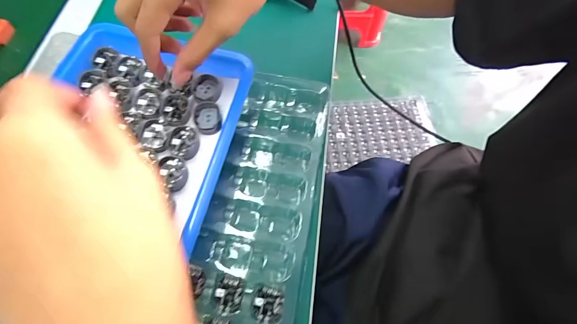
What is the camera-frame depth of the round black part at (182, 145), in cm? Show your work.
Edges: (185, 125), (185, 160)
Real size across the view ≈ 3.1 cm
Size in the image = 160 - 125 = 35 px
Focal length ≈ 310 px
Depth = focal length · real size / size in the image = 310 · 3.1 / 35 = 27.5 cm
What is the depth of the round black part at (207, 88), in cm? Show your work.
Edges: (192, 89), (222, 89)
Real size across the view ≈ 2.8 cm
Size in the image = 222 - 192 = 30 px
Depth = focal length · real size / size in the image = 310 · 2.8 / 30 = 28.9 cm
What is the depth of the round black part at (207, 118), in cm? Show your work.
Edges: (207, 102), (207, 134)
Real size across the view ≈ 3.0 cm
Size in the image = 134 - 102 = 32 px
Depth = focal length · real size / size in the image = 310 · 3.0 / 32 = 29.1 cm
